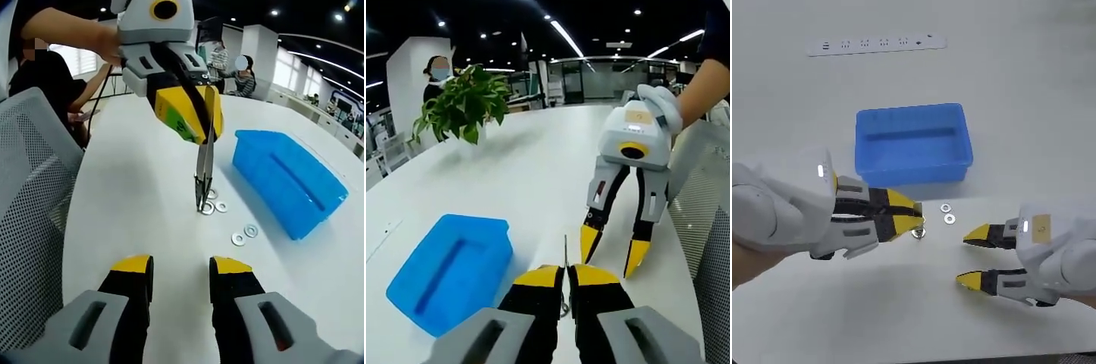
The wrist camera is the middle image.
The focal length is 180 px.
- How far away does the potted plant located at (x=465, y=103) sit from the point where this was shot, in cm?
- 51.5 cm
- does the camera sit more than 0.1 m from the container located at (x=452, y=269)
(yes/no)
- yes
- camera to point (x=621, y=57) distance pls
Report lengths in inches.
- 172.2 in
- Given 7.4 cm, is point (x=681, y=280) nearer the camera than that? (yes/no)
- no
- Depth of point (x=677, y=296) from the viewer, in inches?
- 5.4 in
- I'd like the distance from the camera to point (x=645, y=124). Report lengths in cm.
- 13.9 cm
